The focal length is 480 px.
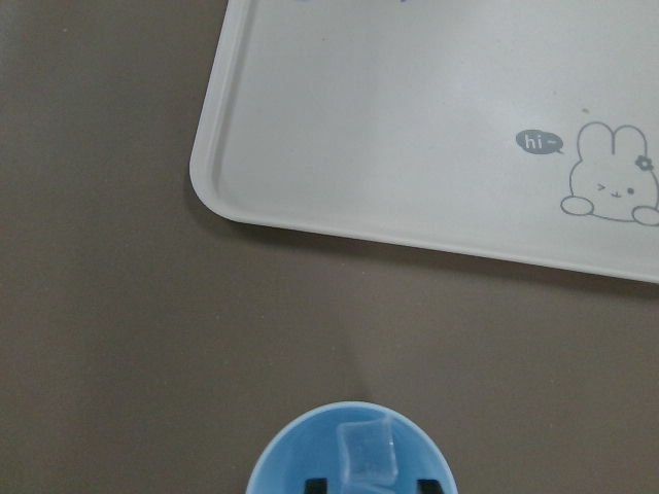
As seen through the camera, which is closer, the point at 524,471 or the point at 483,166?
the point at 524,471

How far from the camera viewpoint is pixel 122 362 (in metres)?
0.259

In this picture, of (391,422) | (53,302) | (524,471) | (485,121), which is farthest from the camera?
(485,121)

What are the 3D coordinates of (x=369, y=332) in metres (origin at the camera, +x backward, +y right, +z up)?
(-0.263, 0.021, -0.048)

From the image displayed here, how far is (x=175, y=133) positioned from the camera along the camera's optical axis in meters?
0.292

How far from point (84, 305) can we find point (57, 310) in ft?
0.051

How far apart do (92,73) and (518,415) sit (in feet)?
1.066

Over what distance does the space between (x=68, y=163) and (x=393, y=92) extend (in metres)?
0.204

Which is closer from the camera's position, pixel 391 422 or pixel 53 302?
pixel 391 422

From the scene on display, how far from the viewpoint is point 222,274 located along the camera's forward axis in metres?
0.271

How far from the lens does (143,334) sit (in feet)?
0.863

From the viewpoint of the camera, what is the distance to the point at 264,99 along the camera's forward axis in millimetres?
297

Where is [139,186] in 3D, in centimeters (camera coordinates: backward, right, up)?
(-28.4, -11.4, 3.5)

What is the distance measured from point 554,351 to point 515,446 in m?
0.055

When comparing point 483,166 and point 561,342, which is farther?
point 483,166

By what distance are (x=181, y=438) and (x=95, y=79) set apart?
0.225m

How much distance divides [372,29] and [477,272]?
17.0cm

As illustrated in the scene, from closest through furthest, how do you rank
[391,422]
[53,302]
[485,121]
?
[391,422]
[53,302]
[485,121]

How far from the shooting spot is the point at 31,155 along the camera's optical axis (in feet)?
0.949

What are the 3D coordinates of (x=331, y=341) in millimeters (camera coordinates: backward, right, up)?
(-262, 0, -53)

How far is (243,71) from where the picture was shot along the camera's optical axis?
0.302m

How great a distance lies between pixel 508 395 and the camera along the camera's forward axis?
0.834 ft

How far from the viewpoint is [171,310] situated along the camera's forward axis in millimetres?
266
